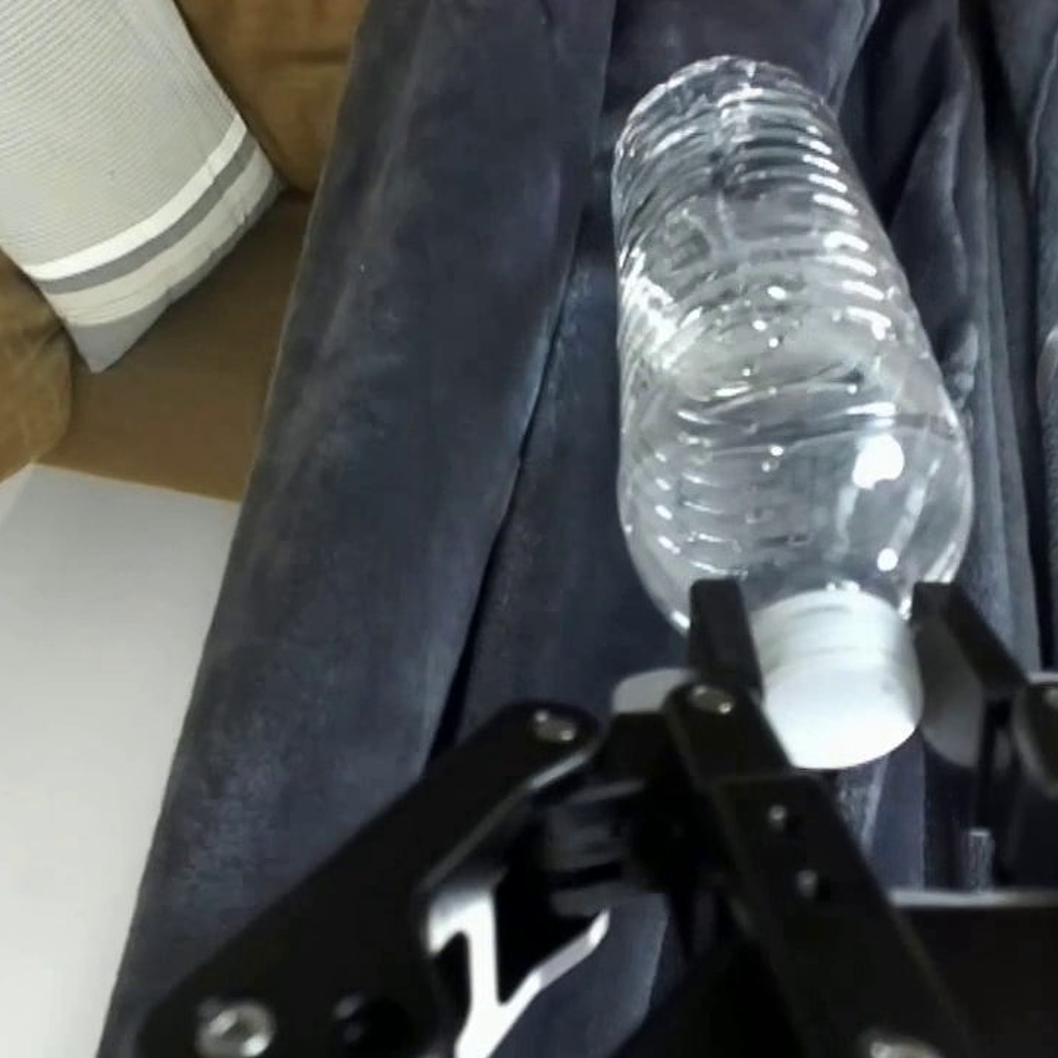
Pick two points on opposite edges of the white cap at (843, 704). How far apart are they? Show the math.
Real size ~ 2.6 cm
Opposite edges: (825, 591), (853, 766)
Apparent size = sqrt((853 - 825)**2 + (766 - 591)**2) = 177 px
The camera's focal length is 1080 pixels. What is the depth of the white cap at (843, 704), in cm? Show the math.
Depth = focal length * real size / apparent size = 1080 * 2.6 / 177 = 15.9 cm
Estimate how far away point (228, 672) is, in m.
0.241
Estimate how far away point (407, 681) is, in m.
0.242
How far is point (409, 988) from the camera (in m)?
0.086
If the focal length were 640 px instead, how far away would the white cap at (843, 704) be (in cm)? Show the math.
Depth = focal length * real size / apparent size = 640 * 2.6 / 177 = 9.4 cm
